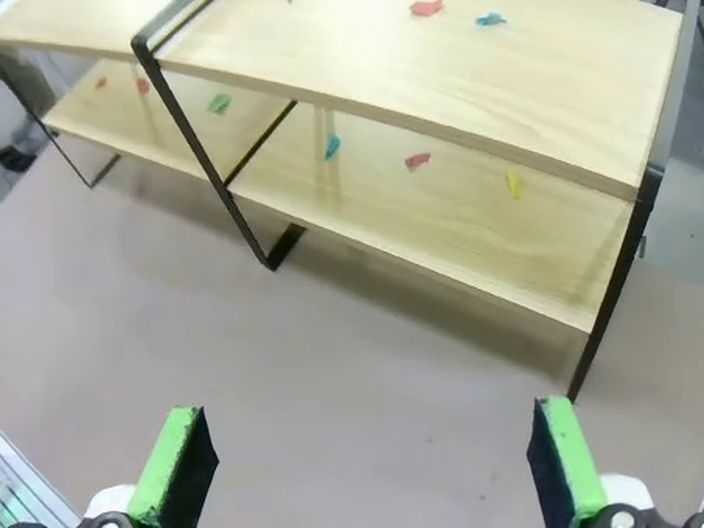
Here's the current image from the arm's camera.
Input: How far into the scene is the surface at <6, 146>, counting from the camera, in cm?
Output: 234.3
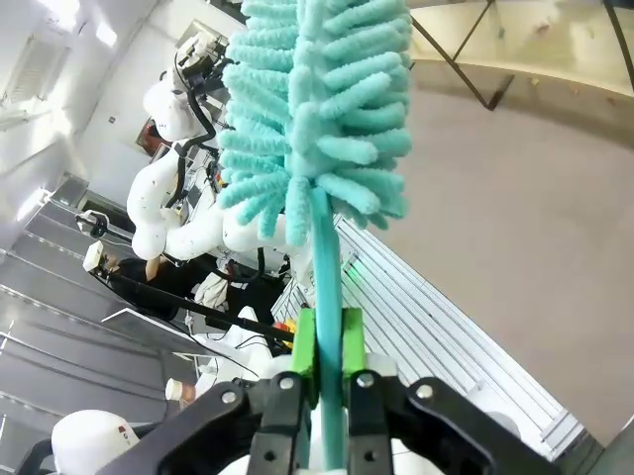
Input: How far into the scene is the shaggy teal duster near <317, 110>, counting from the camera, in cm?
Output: 10.7
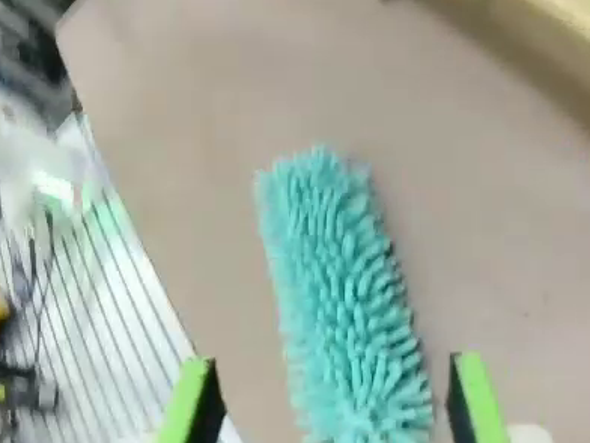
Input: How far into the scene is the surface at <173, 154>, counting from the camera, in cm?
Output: 65.9
